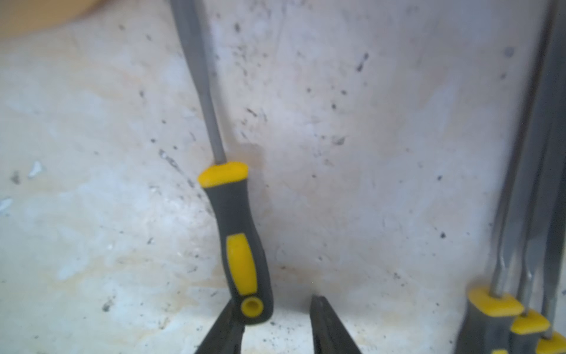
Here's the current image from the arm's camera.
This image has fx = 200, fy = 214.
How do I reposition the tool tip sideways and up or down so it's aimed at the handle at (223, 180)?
1.9 centimetres left, 5.9 centimetres up
